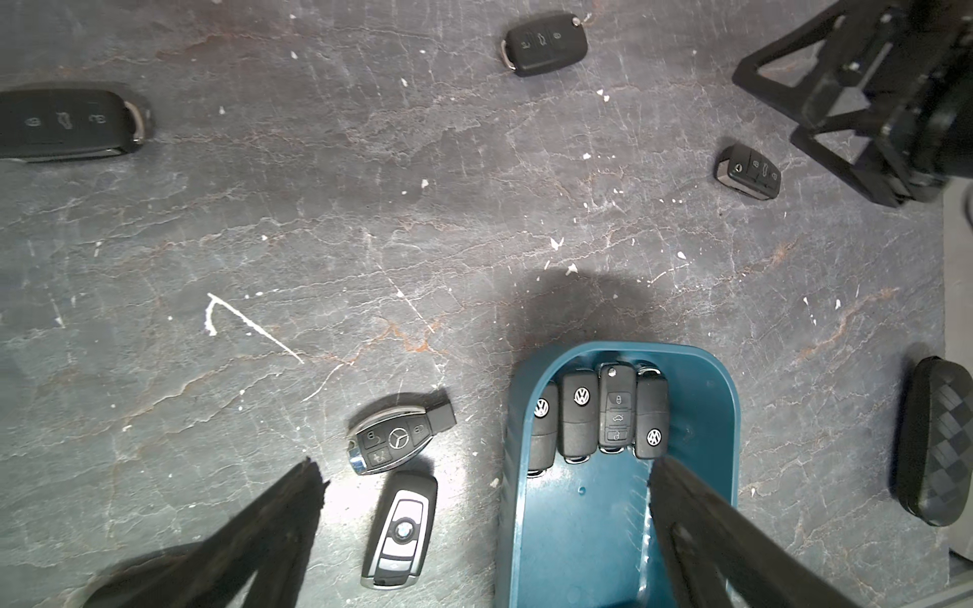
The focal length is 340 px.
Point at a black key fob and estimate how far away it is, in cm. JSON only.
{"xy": [542, 45], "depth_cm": 25.7}
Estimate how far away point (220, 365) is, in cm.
21.7
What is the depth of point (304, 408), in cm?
22.9
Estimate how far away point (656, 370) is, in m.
0.284
